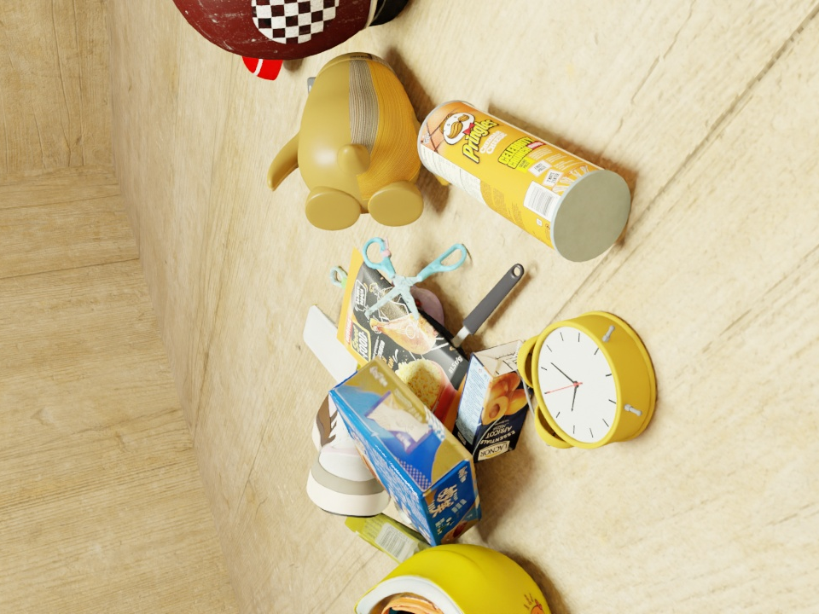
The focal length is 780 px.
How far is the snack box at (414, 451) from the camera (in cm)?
85.6
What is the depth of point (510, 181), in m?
0.642
